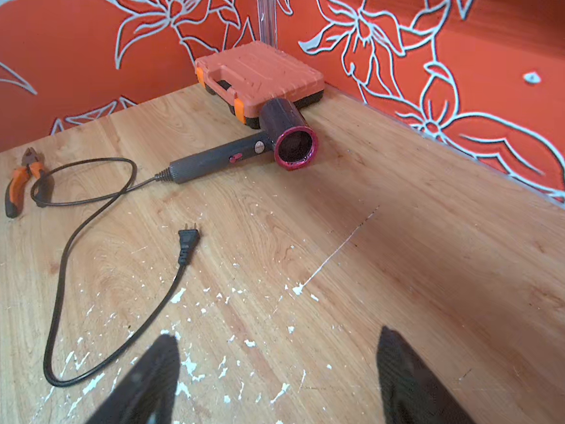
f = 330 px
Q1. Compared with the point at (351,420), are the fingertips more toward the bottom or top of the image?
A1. Top.

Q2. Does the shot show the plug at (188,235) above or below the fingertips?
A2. Above.

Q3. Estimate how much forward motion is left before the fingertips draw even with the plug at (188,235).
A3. 11.1 inches.

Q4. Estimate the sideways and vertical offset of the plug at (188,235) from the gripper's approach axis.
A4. Left: 4.9 inches; down: 7.1 inches.

